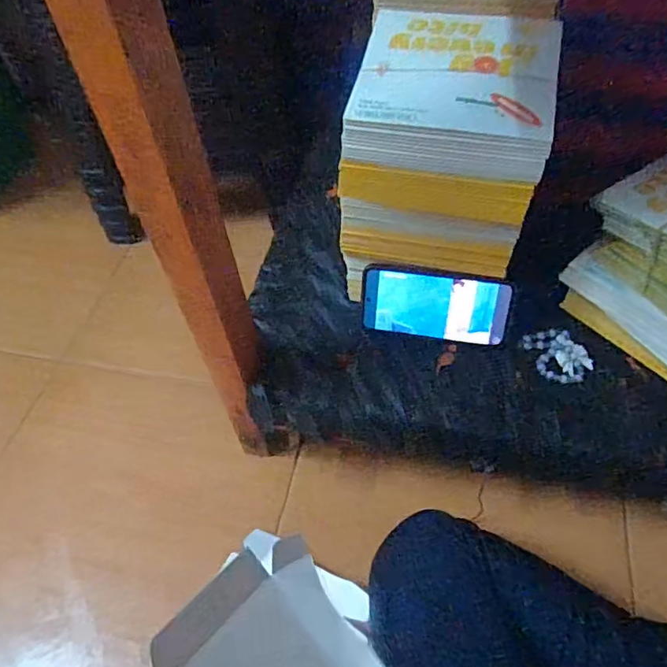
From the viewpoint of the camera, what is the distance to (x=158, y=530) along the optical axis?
0.661 meters

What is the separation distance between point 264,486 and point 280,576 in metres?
0.266

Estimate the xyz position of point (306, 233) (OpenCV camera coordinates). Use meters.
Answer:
(-0.035, -0.130, 0.718)

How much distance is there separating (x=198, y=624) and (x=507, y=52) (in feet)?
1.751

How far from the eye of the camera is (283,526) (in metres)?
0.657

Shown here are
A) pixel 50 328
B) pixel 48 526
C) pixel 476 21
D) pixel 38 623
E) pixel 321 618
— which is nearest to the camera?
pixel 321 618

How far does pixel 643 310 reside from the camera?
54.0 centimetres

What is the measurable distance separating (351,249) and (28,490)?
20.18 inches

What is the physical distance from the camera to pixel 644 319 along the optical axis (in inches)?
21.41

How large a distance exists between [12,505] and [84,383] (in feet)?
0.628

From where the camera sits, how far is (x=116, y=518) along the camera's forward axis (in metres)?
0.674

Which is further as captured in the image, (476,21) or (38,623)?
(38,623)

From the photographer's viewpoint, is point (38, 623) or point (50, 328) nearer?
point (38, 623)

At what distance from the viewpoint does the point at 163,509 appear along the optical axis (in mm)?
680

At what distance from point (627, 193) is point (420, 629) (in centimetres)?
45.7

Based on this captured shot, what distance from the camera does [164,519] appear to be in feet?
2.203

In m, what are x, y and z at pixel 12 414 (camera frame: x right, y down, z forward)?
(-0.451, 0.114, 0.769)

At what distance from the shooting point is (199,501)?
684mm

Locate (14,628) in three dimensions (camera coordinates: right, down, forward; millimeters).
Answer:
(-345, 319, 586)

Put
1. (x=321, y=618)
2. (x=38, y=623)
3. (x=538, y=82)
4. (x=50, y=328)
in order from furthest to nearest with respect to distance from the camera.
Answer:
(x=50, y=328)
(x=38, y=623)
(x=538, y=82)
(x=321, y=618)

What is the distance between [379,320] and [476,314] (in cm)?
10.5

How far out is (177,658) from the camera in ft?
1.182

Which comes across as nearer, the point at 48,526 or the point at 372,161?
the point at 372,161
